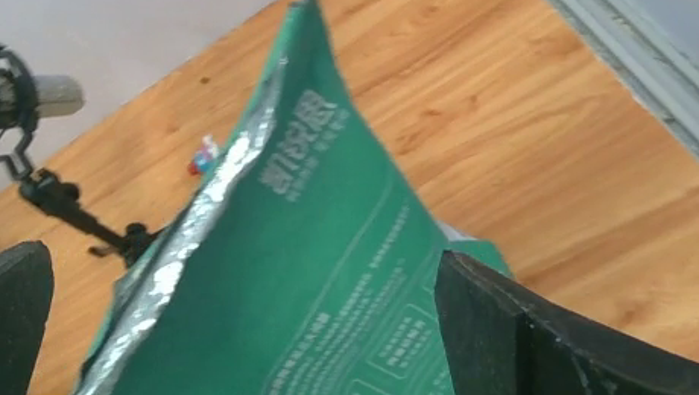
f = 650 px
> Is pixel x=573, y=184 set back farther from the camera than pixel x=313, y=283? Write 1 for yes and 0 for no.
1
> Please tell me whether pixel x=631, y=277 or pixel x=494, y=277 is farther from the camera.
pixel x=631, y=277
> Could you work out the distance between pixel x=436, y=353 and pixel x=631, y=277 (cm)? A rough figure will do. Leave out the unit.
26
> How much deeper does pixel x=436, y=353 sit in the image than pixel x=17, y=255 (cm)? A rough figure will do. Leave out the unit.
15
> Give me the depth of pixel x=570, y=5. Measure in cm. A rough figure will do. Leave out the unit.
62
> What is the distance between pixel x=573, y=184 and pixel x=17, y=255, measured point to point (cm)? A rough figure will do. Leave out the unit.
47
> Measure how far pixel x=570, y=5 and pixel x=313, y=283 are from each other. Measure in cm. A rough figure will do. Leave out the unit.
48
